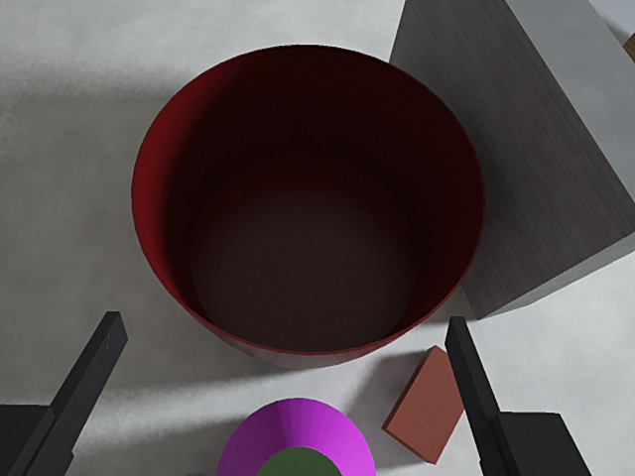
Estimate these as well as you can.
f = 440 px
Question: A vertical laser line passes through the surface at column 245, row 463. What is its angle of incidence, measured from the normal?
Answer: 59 deg

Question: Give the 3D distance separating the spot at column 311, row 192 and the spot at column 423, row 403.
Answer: 0.17 meters

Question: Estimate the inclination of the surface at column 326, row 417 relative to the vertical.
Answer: 31 deg

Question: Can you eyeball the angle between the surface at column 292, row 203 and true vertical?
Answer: 90 deg

